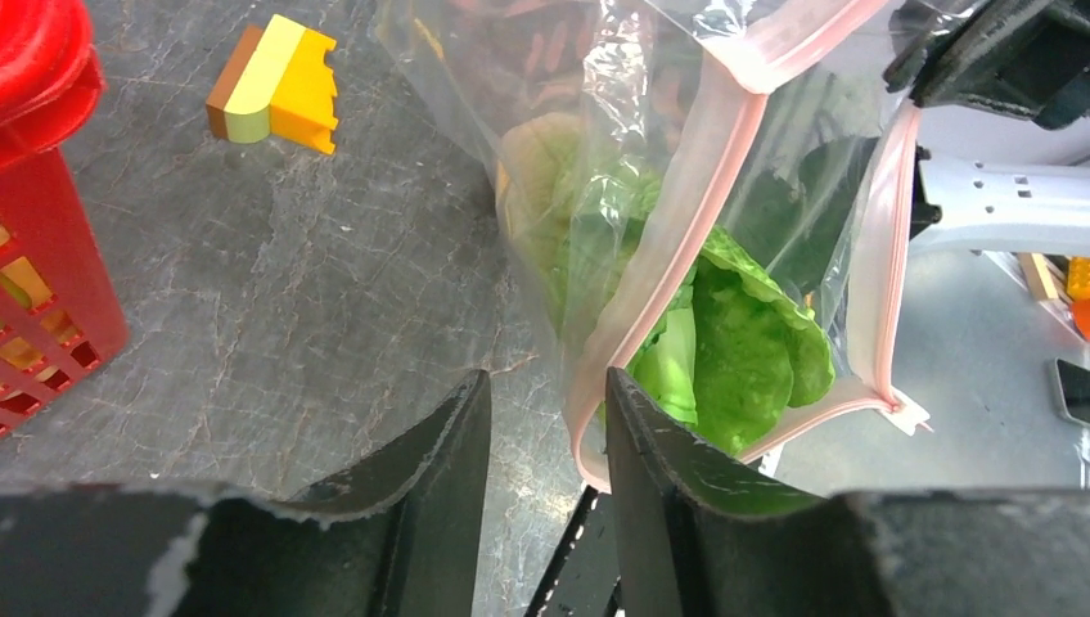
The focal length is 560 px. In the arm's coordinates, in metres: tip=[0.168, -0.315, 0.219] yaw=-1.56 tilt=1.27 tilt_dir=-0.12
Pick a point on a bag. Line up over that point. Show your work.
Bag: pixel (667, 282)
Going straight down, the gripper lands at: (414, 456)
Error right in the image ≈ 0.019 m
Error up in the image ≈ 0.019 m
Image right, in the arm's axes = (cos(yaw), sin(yaw)) = (cos(-1.56), sin(-1.56)) = (0.011, -1.000)
Image up, in the arm's axes = (-sin(yaw), cos(yaw)) = (1.000, 0.011)
Move = error right * image right + error up * image up = 0.019 * (0.011, -1.000) + 0.019 * (1.000, 0.011) = (0.019, -0.019) m
Goal = tip + move = (0.168, -0.315) + (0.019, -0.019) = (0.187, -0.334) m
Length of the move = sqrt(0.019^2 + (-0.019)^2) = 0.027 m
Already lined up (within 0.02 m)? 0.027 >= 0.02, so no
